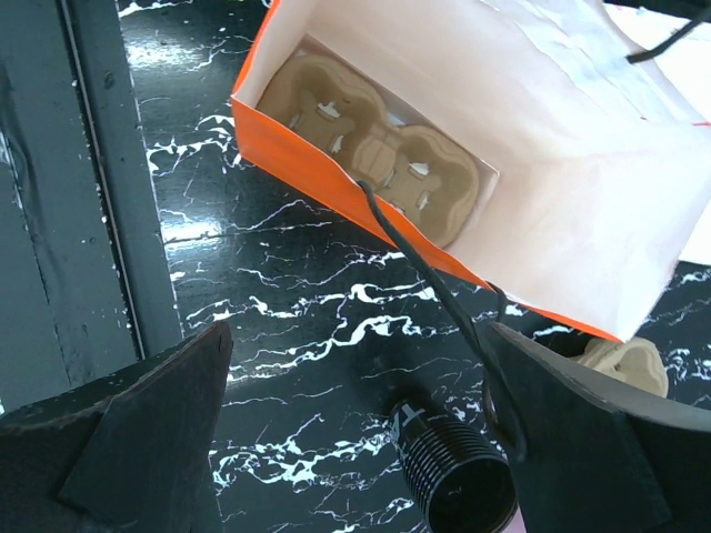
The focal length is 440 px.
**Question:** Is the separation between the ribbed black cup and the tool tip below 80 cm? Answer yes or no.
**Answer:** yes

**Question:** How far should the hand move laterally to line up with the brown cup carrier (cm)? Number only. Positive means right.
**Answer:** 5.5

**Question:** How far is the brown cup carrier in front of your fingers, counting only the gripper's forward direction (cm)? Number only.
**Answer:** 26.7

